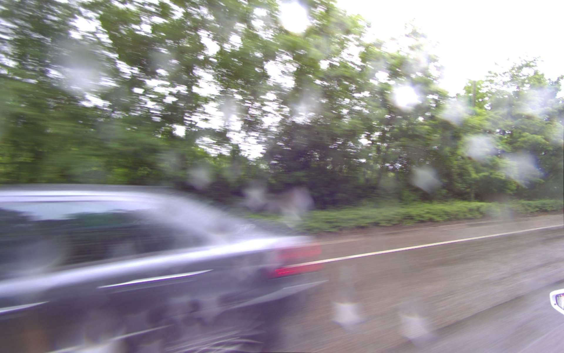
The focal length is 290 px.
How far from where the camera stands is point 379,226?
8172 millimetres

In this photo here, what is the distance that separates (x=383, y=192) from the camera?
10880 millimetres

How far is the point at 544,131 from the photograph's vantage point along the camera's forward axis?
47.2ft

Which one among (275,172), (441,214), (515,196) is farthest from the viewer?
(515,196)

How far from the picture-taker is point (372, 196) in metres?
10.2

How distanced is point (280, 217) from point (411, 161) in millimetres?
11526

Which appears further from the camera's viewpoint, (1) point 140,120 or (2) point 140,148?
(1) point 140,120

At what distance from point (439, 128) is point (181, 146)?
8473 millimetres

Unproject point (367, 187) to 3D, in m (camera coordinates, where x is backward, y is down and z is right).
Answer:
(-10.90, 0.33, 3.14)

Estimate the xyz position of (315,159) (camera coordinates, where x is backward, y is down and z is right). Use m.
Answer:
(-9.19, -0.59, 1.01)

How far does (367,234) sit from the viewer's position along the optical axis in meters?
7.76

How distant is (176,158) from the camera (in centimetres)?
605

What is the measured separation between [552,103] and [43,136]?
73.8 ft

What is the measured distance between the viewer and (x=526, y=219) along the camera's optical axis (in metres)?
11.5

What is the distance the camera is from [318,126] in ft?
24.6

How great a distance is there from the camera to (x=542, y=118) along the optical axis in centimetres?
1643

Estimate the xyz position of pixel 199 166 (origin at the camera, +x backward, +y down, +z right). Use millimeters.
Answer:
(-7771, -308, -2276)

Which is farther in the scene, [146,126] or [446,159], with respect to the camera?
[446,159]

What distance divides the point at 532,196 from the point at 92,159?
1985 centimetres

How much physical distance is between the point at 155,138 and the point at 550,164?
21524 millimetres

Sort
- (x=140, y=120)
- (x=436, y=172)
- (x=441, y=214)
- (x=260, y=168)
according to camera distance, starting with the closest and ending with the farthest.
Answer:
1. (x=140, y=120)
2. (x=260, y=168)
3. (x=441, y=214)
4. (x=436, y=172)

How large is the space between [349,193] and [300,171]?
3223mm

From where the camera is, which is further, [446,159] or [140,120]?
[446,159]
